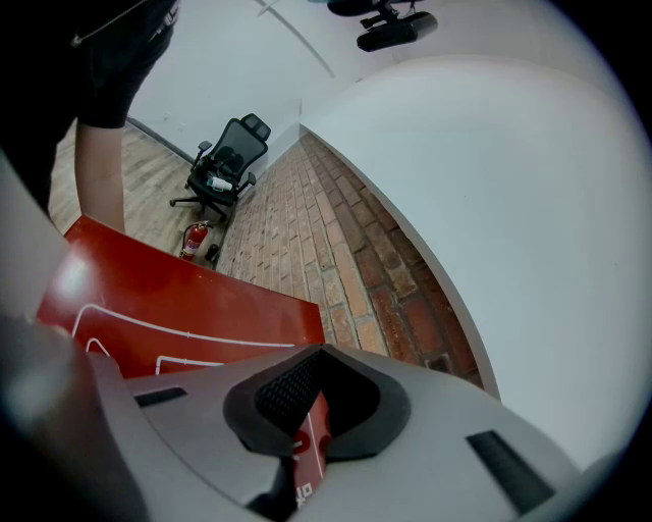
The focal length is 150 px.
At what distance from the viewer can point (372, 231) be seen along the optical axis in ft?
1.40

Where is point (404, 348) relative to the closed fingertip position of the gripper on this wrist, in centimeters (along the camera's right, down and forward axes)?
(17.5, 10.6, 16.1)

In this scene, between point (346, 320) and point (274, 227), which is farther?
point (274, 227)

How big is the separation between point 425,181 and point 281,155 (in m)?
2.10

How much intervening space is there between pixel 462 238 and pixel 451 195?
0.268 ft

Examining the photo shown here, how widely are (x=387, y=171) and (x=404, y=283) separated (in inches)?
9.88

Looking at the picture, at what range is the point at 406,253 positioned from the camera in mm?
342

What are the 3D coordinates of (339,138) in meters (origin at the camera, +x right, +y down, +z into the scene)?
(0.073, -0.533, 0.510)

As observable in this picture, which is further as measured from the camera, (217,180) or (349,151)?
(217,180)

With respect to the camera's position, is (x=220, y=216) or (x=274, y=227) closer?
(x=274, y=227)

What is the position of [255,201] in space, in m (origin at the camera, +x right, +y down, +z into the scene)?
(-0.648, -0.662, 1.354)

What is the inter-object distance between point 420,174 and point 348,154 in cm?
27.0

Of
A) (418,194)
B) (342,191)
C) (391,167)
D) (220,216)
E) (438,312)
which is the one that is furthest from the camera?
(220,216)

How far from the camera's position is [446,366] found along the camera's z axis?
20.6 centimetres

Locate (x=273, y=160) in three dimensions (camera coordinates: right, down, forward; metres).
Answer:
(-0.642, -1.448, 1.743)

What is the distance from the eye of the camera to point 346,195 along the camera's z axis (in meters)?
0.56

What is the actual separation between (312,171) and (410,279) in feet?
2.86

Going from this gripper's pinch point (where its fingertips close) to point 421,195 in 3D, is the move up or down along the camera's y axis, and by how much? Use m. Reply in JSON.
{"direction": "up", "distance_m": 0.178}

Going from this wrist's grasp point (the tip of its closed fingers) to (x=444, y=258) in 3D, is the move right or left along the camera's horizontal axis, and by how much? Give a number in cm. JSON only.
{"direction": "right", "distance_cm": 16.6}

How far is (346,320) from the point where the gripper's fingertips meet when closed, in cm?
28.2

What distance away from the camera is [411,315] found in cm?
28.6

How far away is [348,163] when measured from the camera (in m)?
0.43

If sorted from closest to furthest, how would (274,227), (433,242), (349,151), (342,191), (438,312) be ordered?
1. (433,242)
2. (438,312)
3. (349,151)
4. (342,191)
5. (274,227)

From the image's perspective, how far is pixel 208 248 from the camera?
4.586 ft

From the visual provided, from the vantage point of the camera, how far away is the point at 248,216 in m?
1.28

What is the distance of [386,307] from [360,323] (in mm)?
73

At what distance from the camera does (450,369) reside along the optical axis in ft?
0.65
